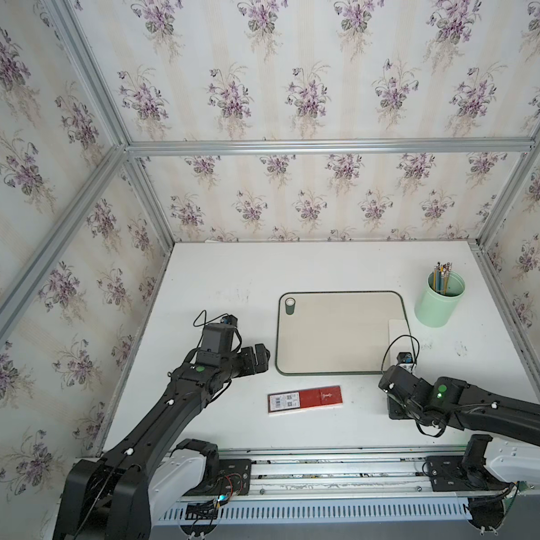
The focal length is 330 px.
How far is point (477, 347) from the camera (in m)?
0.963
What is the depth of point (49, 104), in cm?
70.7
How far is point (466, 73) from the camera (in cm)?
85.0
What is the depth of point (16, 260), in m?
0.639
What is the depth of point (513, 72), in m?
0.850
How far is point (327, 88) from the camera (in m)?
0.881
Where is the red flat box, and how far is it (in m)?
(313, 399), 0.848 m
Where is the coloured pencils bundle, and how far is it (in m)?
(441, 271), 0.907 m
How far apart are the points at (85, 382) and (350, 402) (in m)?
0.668
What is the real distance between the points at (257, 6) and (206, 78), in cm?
20.9
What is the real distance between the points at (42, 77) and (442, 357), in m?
1.176
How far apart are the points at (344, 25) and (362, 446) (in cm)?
101.2
